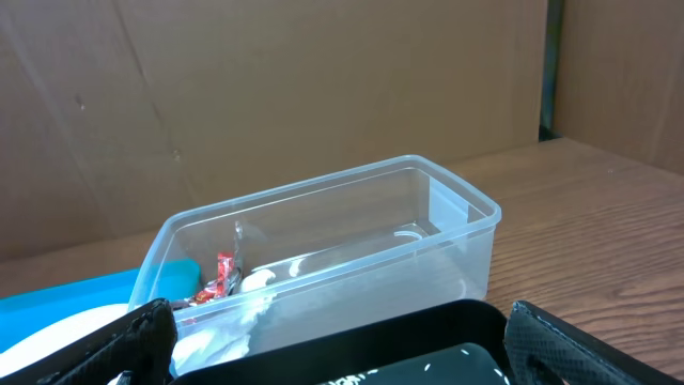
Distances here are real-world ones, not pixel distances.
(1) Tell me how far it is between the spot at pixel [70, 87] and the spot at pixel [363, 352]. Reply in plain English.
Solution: Roughly 54.7 centimetres.
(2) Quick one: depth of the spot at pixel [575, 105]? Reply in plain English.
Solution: Roughly 62.6 centimetres.
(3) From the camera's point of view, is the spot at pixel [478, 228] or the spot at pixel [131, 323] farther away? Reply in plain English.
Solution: The spot at pixel [478, 228] is the farther one.
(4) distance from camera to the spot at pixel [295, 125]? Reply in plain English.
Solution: Around 58.3 centimetres.
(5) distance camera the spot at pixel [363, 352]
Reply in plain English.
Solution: 27.9 centimetres from the camera.
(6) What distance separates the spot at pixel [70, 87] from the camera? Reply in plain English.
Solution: Estimated at 50.1 centimetres.
